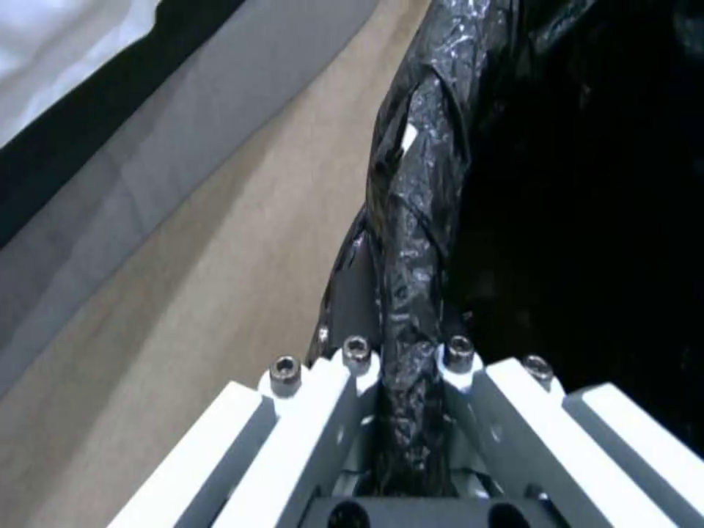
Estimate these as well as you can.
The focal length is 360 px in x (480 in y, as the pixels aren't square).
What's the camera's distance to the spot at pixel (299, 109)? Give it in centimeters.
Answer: The spot at pixel (299, 109) sits 77.4 cm from the camera.
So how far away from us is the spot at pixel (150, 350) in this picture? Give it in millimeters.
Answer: From where the picture was taken, the spot at pixel (150, 350) is about 505 mm away.
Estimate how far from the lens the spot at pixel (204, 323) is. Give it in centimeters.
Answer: Along the camera's viewing axis, the spot at pixel (204, 323) is 52.7 cm out.
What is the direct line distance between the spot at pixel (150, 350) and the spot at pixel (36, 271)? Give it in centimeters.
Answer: The real-world distance between the spot at pixel (150, 350) and the spot at pixel (36, 271) is approximately 15.5 cm.
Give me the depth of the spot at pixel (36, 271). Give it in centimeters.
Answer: The z-distance from the camera to the spot at pixel (36, 271) is 45.6 cm.
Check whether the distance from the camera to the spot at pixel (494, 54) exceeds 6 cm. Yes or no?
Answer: Yes.
